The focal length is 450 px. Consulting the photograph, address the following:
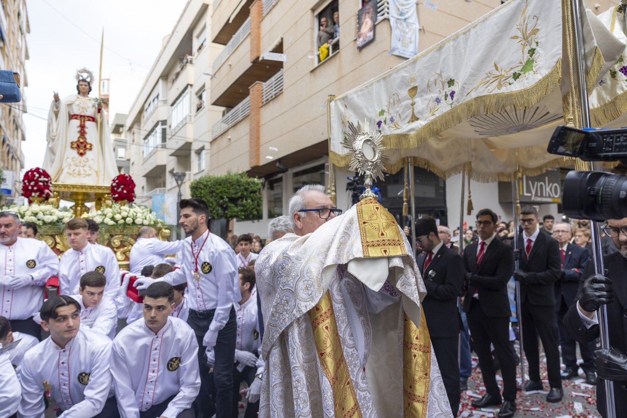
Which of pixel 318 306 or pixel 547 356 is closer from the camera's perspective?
pixel 318 306

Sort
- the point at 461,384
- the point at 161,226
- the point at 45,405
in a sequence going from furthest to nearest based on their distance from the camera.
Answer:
the point at 161,226 → the point at 461,384 → the point at 45,405

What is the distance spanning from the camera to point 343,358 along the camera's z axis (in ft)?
7.12

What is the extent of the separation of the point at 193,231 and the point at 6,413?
194 cm

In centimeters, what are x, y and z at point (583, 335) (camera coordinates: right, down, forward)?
(140, 66, 233)

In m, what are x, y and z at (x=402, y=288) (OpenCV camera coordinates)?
(0.43, 0.38, 2.19)

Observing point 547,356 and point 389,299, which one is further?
point 547,356

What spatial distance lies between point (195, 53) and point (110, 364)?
25.3 m

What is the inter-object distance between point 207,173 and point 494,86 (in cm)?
1932

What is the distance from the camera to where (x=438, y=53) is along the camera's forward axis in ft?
12.5

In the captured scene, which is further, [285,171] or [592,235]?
[285,171]

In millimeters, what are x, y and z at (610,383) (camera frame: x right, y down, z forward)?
(1416, 834, 2146)

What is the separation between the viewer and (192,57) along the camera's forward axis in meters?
26.5

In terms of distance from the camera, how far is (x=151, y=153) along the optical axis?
111ft

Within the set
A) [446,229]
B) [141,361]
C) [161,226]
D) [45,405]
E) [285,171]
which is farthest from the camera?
[285,171]

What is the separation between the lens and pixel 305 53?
13195mm

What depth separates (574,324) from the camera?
2355 millimetres

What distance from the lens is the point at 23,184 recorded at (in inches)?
294

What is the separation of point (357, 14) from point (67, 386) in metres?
10.1

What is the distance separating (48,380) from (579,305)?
3587mm

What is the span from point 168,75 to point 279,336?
110 ft

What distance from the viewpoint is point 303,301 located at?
213 cm

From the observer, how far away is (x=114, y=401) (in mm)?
3432
